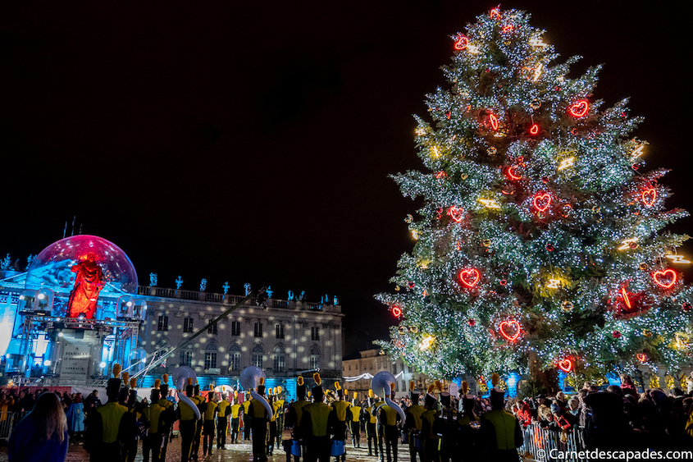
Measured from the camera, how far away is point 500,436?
227 inches

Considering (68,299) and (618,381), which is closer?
(618,381)

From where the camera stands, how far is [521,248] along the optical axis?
12773 millimetres

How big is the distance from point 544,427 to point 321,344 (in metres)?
41.5

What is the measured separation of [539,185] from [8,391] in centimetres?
2178

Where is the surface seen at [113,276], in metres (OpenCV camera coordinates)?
(-13.35, 2.63, 25.05)

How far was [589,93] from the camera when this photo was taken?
1447 centimetres

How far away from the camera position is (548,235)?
12.6 m

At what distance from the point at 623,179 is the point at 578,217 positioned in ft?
5.86

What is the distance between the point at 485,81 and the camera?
1555 cm

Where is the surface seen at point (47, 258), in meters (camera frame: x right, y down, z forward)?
(-16.36, 1.48, 23.88)

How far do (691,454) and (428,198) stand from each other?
10.4 metres

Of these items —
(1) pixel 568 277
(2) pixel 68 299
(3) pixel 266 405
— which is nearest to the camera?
(3) pixel 266 405

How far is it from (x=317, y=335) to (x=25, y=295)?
98.7 ft

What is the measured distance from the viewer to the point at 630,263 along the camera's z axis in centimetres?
1238

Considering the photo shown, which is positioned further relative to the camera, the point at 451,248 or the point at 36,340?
the point at 36,340

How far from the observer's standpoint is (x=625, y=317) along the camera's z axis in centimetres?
1166

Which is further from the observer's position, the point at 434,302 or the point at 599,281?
the point at 434,302

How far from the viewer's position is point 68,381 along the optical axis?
24344 mm

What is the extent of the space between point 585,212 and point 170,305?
4065cm

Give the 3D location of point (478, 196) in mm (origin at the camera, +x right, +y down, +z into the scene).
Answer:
(4129, -1077, 13664)

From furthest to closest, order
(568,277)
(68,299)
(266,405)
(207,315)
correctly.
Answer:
(207,315) > (68,299) > (568,277) > (266,405)

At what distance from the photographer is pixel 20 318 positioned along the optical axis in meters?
29.7
